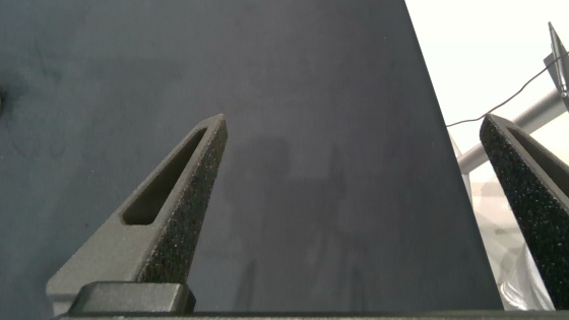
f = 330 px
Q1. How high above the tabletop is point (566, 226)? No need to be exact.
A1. It's 0.28 m up.

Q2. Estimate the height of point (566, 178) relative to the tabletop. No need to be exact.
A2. Its height is 0.28 m.

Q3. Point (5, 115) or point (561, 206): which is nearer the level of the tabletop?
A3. It's point (5, 115).

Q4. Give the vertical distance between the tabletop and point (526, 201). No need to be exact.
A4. Its height is 0.27 m.

